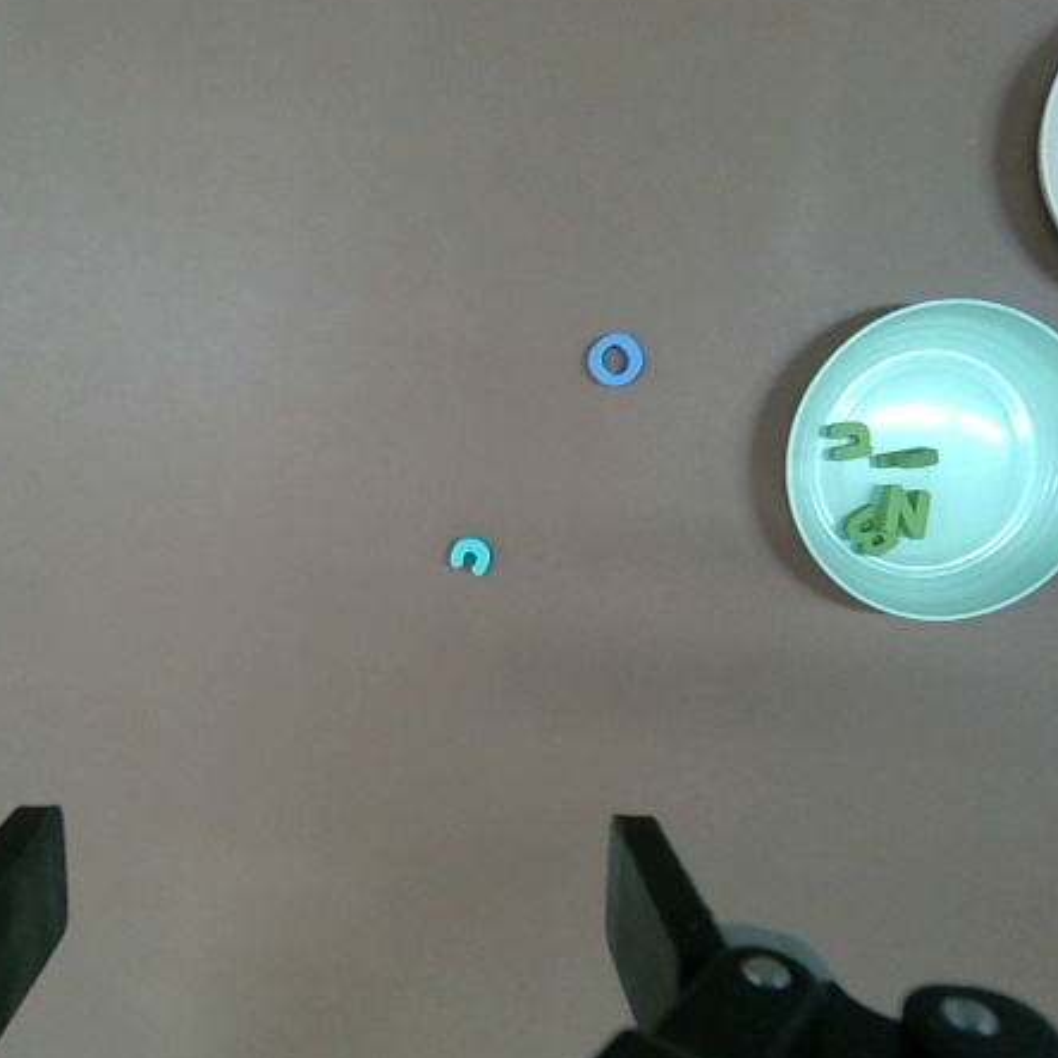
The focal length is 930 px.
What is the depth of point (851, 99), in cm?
56.9
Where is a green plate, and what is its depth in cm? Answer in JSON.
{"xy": [970, 380], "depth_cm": 57.8}
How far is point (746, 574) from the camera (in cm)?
60.0
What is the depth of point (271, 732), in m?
0.62
